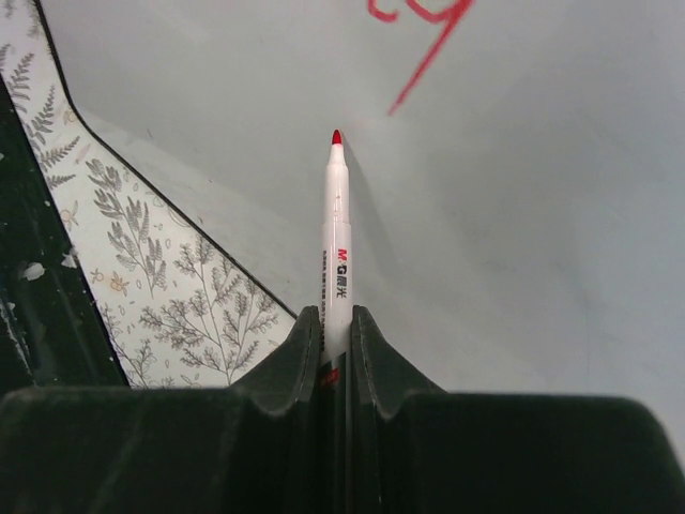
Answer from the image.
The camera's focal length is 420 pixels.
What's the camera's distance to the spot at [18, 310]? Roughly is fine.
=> 313 mm
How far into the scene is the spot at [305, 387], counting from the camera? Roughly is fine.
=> 76 mm
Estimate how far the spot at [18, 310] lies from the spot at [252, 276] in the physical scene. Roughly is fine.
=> 182 mm
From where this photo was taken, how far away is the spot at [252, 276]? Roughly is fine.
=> 299 mm
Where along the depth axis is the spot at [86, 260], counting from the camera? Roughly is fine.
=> 307 mm
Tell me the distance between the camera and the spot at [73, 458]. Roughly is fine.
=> 29 mm
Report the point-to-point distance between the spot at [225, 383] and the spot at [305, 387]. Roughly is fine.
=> 245 mm
